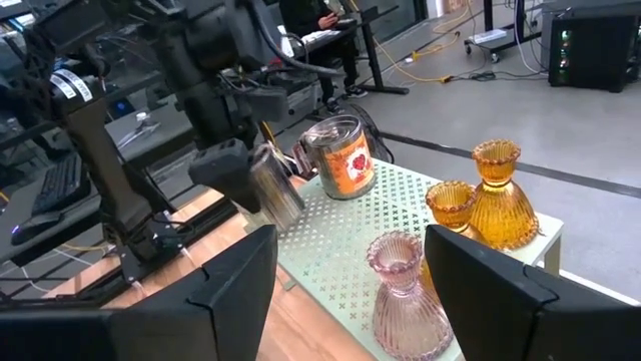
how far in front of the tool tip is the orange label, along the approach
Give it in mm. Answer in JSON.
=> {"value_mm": 298}
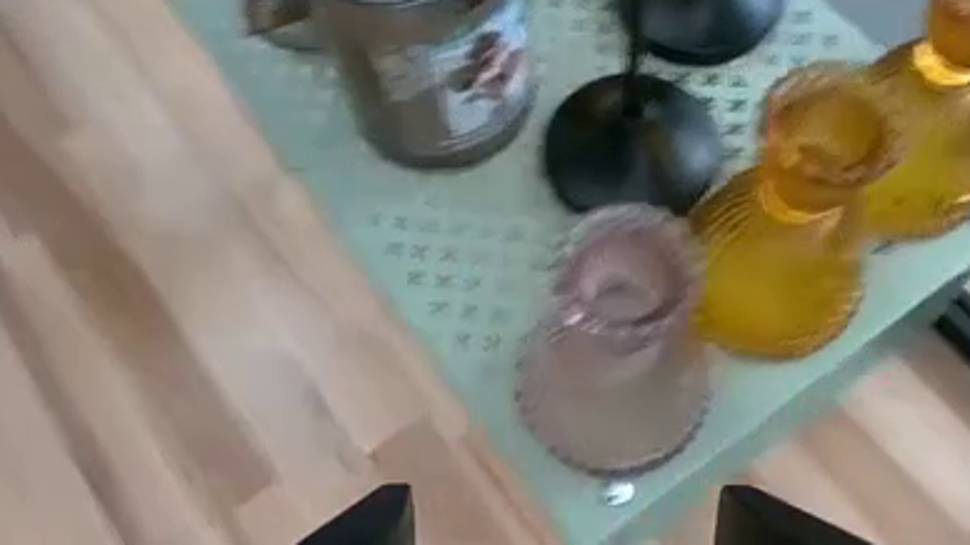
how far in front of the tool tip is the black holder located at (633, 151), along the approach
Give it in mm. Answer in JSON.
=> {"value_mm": 212}
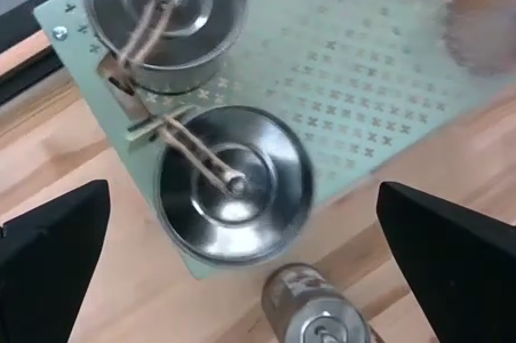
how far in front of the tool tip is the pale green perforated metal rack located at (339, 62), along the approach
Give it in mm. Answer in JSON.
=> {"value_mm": 172}
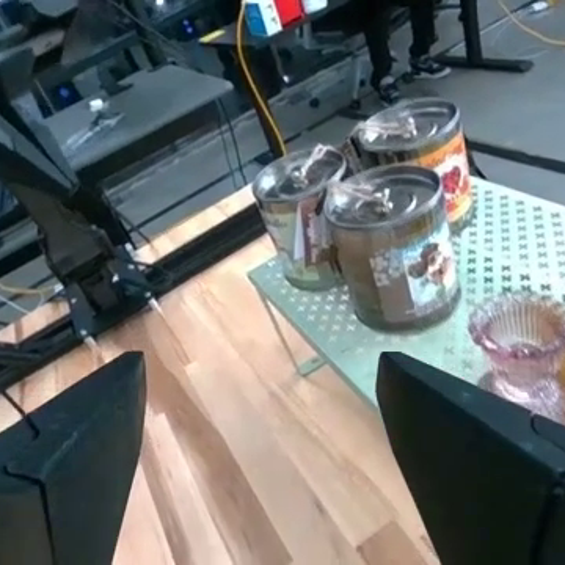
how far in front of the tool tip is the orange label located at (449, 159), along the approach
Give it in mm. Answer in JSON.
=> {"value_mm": 288}
